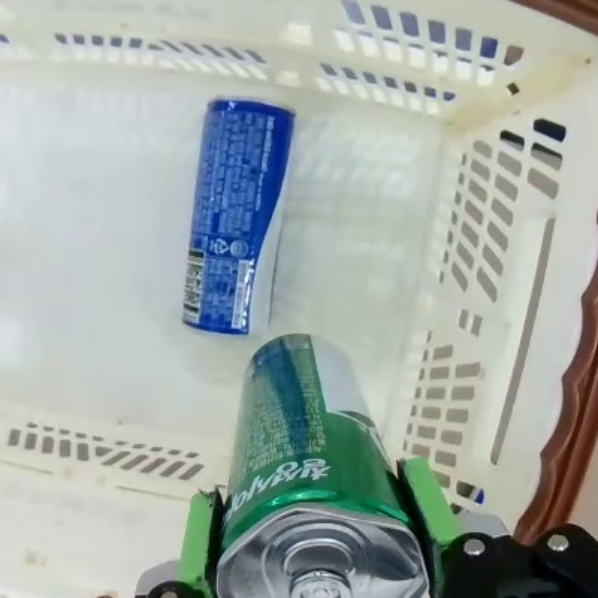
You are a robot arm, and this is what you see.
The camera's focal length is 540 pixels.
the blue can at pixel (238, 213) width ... 4 cm
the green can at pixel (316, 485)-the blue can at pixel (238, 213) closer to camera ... the green can
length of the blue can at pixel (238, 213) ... 13 cm
